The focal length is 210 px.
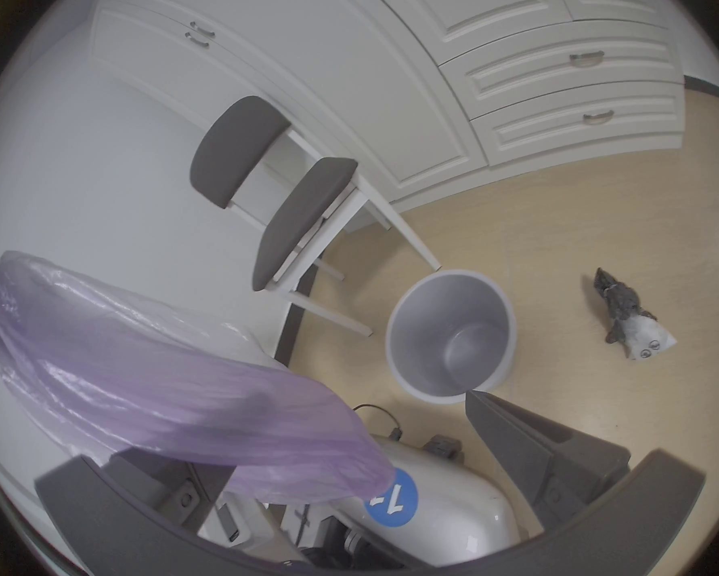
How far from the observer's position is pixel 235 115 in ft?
1.625

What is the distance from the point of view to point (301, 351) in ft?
3.333

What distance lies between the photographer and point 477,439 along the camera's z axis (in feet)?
1.215

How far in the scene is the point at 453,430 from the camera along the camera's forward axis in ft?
1.371

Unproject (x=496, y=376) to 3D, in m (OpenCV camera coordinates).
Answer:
(0.180, 0.115, 0.231)

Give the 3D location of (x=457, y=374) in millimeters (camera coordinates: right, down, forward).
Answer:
(248, 219, 475)

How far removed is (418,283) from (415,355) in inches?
6.16

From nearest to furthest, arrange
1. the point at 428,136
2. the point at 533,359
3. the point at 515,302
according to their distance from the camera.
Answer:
the point at 533,359 < the point at 515,302 < the point at 428,136

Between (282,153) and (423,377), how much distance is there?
0.900 meters

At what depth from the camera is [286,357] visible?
104.7 cm

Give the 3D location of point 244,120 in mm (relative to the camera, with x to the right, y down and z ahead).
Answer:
(-373, -536, 511)

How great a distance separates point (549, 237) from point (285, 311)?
1.148 meters

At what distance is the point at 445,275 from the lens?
0.359m

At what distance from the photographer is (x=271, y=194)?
1.088 meters

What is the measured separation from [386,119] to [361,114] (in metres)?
0.078

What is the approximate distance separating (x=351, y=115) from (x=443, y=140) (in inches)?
11.98

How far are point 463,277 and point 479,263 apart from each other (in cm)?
28.7

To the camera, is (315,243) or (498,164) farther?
(498,164)

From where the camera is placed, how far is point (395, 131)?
57.0 centimetres

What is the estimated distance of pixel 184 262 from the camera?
755mm

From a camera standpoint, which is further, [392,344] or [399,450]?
[392,344]

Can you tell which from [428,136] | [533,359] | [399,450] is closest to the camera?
[399,450]
